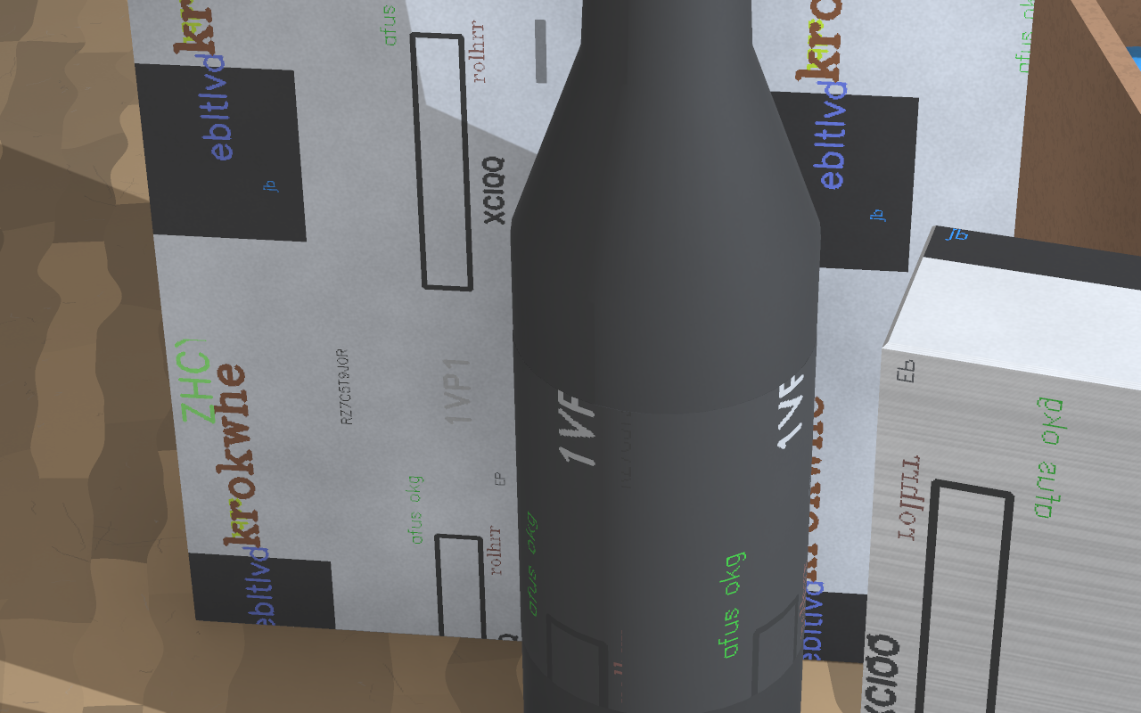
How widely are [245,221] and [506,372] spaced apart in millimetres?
65

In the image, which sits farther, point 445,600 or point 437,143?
point 445,600

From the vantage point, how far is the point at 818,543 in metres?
0.638

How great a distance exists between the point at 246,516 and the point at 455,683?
0.061m

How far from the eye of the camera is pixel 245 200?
605 millimetres

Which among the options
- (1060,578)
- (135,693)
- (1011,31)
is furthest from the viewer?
(135,693)

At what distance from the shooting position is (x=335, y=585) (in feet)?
2.168

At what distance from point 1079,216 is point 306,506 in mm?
195

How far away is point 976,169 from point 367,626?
0.186m

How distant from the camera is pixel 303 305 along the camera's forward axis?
0.618 metres

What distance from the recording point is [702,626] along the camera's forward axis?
0.570 metres

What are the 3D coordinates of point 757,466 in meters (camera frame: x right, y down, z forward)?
(0.036, 0.021, 0.554)

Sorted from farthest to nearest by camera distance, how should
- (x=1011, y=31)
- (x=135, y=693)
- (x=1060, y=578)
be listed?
(x=135, y=693), (x=1011, y=31), (x=1060, y=578)

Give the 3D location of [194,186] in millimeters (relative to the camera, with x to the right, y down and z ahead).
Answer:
(-79, -36, 604)

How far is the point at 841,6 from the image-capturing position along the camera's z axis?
0.564 meters

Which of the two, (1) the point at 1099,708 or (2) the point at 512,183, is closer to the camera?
(1) the point at 1099,708

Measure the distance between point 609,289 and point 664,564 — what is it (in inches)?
2.48

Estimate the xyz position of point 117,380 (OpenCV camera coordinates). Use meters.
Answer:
(-0.120, 0.006, 0.757)

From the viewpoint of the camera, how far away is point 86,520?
0.705m

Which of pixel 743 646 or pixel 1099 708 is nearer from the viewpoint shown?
pixel 1099 708

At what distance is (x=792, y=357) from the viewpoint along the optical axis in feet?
1.795

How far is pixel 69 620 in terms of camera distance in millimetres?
673

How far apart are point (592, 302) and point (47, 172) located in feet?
1.175
